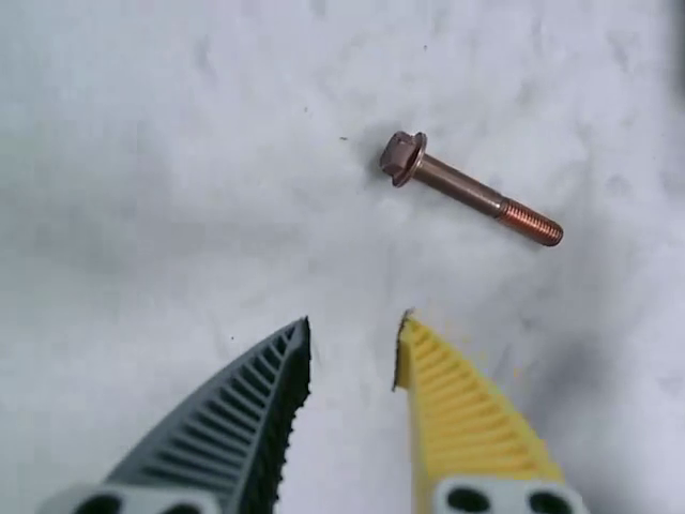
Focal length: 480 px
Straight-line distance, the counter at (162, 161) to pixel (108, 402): 3.7 in.
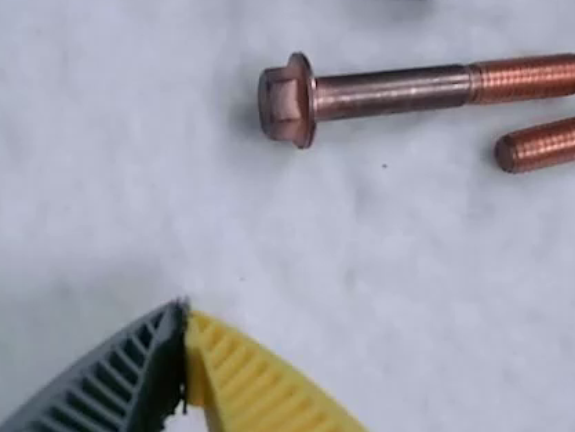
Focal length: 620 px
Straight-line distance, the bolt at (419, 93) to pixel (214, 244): 2.2 in.
